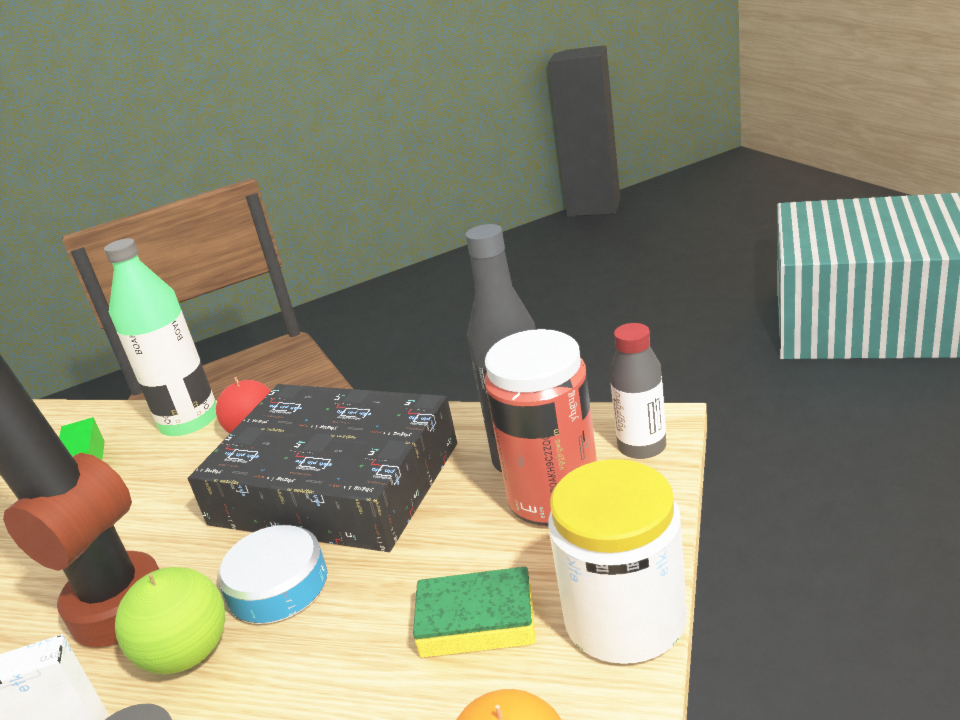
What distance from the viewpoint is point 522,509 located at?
2.487 ft

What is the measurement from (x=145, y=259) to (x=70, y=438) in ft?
3.546

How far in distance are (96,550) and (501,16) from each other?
118.90 inches

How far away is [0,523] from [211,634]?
36.3cm

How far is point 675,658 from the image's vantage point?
62.5 cm

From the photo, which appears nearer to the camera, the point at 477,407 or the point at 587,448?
the point at 587,448

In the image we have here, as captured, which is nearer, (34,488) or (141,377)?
(34,488)

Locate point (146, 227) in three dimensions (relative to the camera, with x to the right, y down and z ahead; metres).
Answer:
(-0.714, -0.284, 1.926)

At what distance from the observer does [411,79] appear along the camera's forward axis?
3276 millimetres

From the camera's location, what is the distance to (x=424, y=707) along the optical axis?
625 millimetres

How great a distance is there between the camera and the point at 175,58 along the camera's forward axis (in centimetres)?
289.2

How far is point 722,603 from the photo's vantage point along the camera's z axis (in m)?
1.841

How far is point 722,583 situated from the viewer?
6.192 ft

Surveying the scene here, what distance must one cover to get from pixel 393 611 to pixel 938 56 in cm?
310.5

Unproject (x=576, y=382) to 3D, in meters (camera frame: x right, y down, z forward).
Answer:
(0.075, 0.018, 0.701)

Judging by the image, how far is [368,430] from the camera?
0.829 meters

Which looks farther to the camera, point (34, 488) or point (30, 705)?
point (34, 488)
